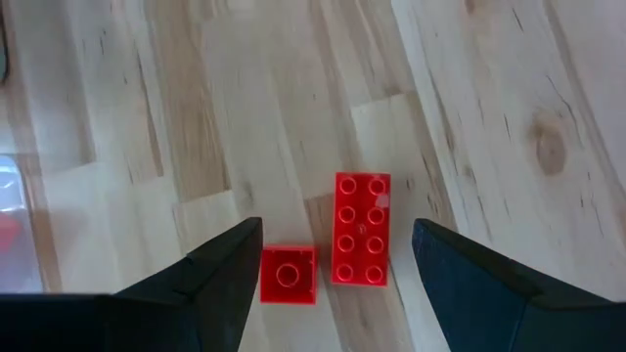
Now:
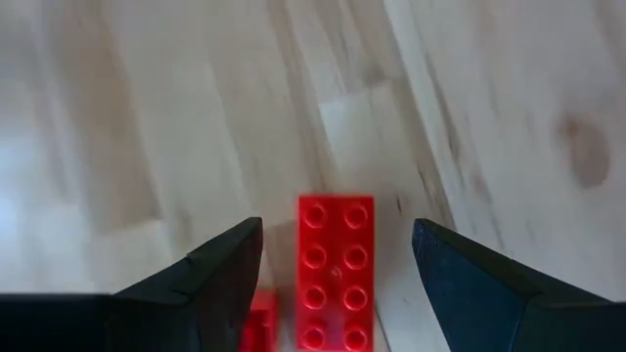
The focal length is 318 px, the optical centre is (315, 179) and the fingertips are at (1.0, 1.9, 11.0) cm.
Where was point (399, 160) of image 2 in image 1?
[409, 151]
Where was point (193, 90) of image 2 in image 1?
[258, 94]
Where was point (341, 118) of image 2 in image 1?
[367, 119]
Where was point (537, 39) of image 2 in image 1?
[513, 65]
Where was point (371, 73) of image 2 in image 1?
[390, 87]
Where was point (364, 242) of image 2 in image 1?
[382, 205]
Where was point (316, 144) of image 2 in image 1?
[348, 136]
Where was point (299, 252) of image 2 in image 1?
[336, 211]
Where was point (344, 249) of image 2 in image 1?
[368, 210]
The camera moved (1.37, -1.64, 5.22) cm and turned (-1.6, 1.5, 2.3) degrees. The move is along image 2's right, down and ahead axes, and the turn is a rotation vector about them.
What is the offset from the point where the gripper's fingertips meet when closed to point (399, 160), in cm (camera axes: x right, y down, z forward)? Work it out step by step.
In image 1: (409, 151)
Lens distortion: small
With the camera's turn undone = (409, 151) rotated by (1.6, -1.5, -2.3) degrees = (399, 139)
Parallax in y = 139 - 160 = -21 px
Pixels from centre = 139 - 179 = -40 px
Depth = (focal length · move down - pixels from centre · move ahead) / parallax = (318 · (-1.64) - (-40) · 5.22) / (-21) = (-521.52 - (-208.8)) / (-21) = -312.72 / (-21) = 14.9 cm
Right of the camera = (x - centre x) · depth / focal length = (399 - 315) · 14.9 / 318 = 3.9 cm
Down from the camera = (y - centre y) · depth / focal length = (160 - 179) · 14.9 / 318 = -0.9 cm
Offset = (right, down, depth) - fingertips = (3.9, -0.9, 14.9) - (1.0, 1.9, 11.0) = (2.9, -2.8, 3.9) cm
Between the fingers? no
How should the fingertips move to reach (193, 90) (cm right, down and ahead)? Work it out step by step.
In image 1: (258, 94)
Lens distortion: small
With the camera's turn undone = (258, 94) rotated by (1.6, -1.5, -2.3) degrees = (245, 87)
Parallax in x = 245 - 193 = 52 px
Pixels from centre = 245 - 315 = -70 px
Depth = (focal length · move right - pixels from centre · move ahead) / parallax = (318 · 1.37 - (-70) · 5.22) / 52 = (435.66 - (-365.4)) / 52 = 801.06 / 52 = 15.4 cm
Right of the camera = (x - centre x) · depth / focal length = (193 - 315) · 15.4 / 318 = -5.9 cm
Down from the camera = (y - centre y) · depth / focal length = (90 - 179) · 15.4 / 318 = -4.3 cm
Offset = (right, down, depth) - fingertips = (-5.9, -4.3, 15.4) - (1.0, 1.9, 11.0) = (-6.9, -6.2, 4.4) cm
Between the fingers? no
